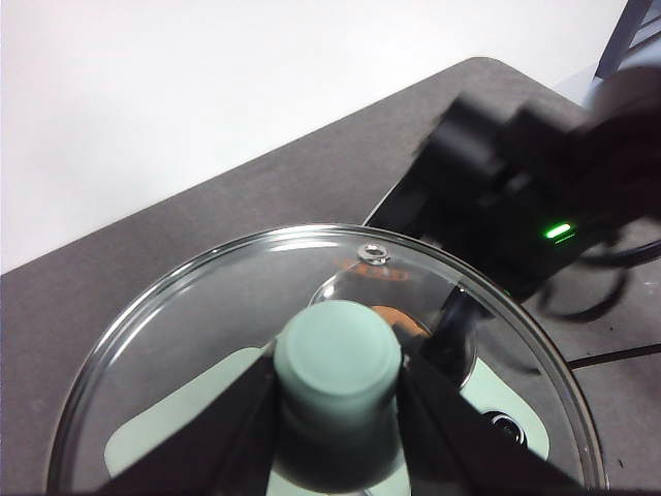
Which one's further back, point (290, 22) or point (214, 273)?
point (290, 22)

Estimate the depth separation of point (306, 169) relative to point (278, 37). In cm, please.
10.4 cm

Find the depth of point (234, 135). In cm, please.
70.5 cm

Depth of point (37, 470) from the viewer? In cm, please.
46.2 cm

